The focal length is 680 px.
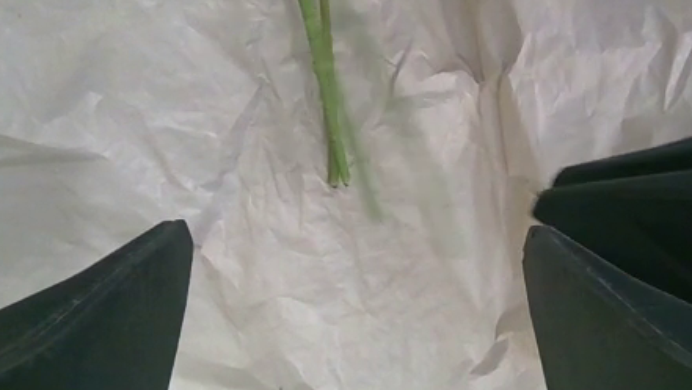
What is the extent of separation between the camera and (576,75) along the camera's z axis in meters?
0.37

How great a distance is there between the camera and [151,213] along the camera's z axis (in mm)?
278

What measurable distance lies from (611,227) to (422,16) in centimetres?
19.9

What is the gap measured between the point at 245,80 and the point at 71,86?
8.1 centimetres

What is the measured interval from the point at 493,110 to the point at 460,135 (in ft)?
0.08

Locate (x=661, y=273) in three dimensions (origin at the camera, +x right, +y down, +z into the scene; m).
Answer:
(0.107, 0.027, 0.227)

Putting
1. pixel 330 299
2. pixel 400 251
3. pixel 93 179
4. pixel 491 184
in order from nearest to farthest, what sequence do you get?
1. pixel 93 179
2. pixel 330 299
3. pixel 400 251
4. pixel 491 184

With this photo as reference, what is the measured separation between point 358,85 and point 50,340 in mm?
291

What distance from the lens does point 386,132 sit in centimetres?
37.4

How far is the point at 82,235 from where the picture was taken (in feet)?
0.84

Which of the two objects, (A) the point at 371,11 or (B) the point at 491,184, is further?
(B) the point at 491,184

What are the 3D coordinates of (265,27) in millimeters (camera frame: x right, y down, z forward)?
(-39, -82, 328)

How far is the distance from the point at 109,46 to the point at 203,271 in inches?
3.98

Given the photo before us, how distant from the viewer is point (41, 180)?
252mm

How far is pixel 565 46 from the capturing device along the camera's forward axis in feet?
1.21

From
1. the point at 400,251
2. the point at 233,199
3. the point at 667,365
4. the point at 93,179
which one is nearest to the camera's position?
the point at 667,365

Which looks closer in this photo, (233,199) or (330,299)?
(233,199)

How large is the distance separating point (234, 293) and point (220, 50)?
0.11 meters

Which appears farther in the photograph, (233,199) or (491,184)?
(491,184)

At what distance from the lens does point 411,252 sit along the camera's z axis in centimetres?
38.9

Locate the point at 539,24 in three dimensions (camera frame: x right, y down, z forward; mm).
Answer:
(107, -95, 365)

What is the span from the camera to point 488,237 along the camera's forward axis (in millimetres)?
420

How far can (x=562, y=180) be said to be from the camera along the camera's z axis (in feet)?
0.91
